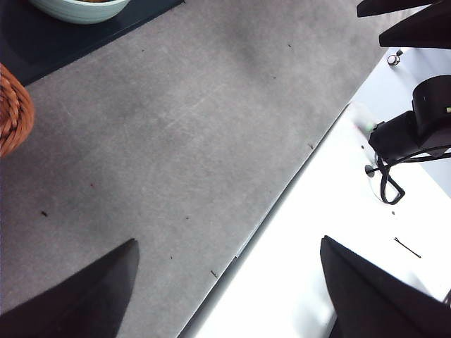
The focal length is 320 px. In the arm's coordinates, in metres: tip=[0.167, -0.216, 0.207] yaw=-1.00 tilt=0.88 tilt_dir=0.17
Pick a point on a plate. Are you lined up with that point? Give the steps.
Plate: pixel (88, 11)
Going straight down, the gripper lands at: (139, 286)
Gap right in the image ≈ -0.082 m
Gap up in the image ≈ 0.222 m
Image right, in the arm's axes = (cos(yaw), sin(yaw)) = (cos(-1.00), sin(-1.00)) = (0.540, -0.841)
Image up, in the arm's axes = (-sin(yaw), cos(yaw)) = (0.841, 0.540)
Move = gap right × image right + gap up × image up = -0.082 × (0.540, -0.841) + 0.222 × (0.841, 0.540) = (0.142, 0.189) m
New position = tip + move = (0.167, -0.216) + (0.142, 0.189) = (0.309, -0.027) m
Distance to move = √(0.142² + 0.189²) = 0.236 m
Lined up (within 0.02 m)? 0.236 ≥ 0.02, so no
